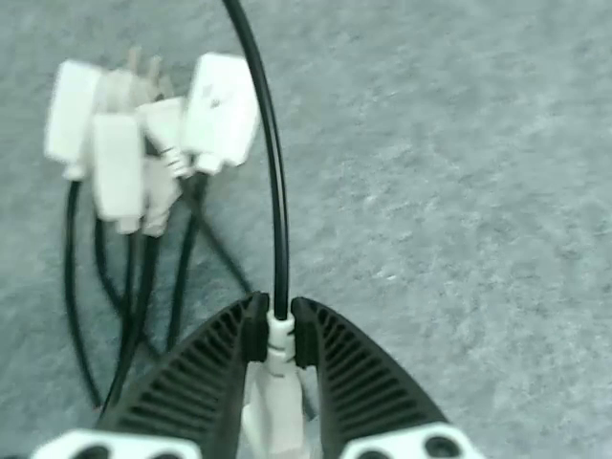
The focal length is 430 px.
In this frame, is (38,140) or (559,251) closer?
(559,251)

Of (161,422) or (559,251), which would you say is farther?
(559,251)

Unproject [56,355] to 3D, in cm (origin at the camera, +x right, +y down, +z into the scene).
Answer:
(-13.6, 6.6, 22.7)

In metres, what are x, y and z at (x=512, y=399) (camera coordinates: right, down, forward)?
(0.081, 0.071, 0.180)

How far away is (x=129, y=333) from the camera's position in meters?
0.21

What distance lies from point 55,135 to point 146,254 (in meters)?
0.07

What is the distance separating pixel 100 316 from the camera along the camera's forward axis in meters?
0.22

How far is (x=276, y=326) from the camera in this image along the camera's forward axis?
0.398 ft

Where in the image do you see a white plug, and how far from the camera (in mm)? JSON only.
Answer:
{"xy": [278, 406], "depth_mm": 133}

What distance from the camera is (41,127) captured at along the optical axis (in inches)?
9.58

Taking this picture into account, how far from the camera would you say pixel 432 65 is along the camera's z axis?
203 millimetres

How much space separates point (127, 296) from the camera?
0.708 feet

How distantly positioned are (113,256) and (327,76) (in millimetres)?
143

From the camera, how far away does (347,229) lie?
202 mm

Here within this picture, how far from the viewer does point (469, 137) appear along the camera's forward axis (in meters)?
0.20

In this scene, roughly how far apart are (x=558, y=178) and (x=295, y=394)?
0.14 meters

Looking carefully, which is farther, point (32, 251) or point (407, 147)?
point (32, 251)

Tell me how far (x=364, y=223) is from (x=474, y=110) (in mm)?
71
